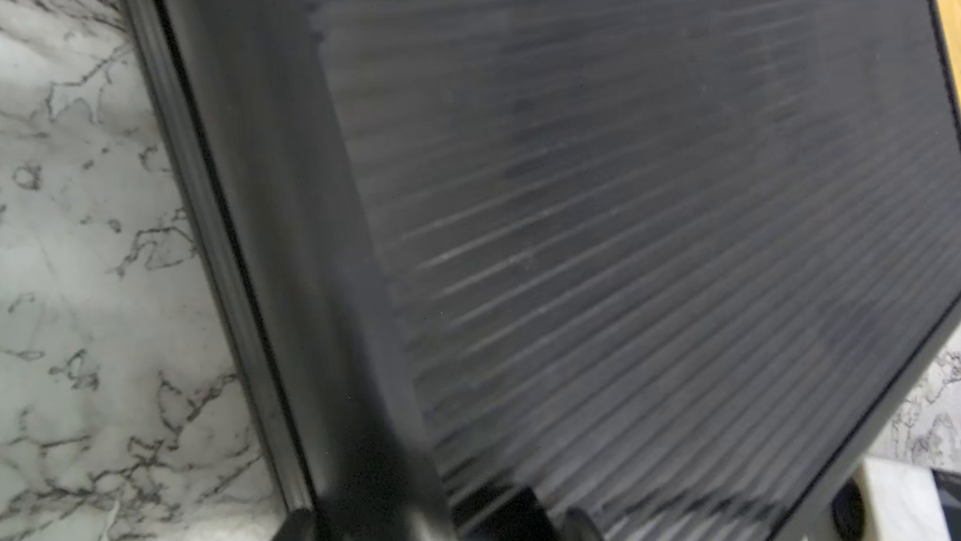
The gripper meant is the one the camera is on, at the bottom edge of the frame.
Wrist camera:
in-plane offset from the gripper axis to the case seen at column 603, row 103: right 3.6 cm, up 5.8 cm
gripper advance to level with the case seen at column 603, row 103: 4.4 cm
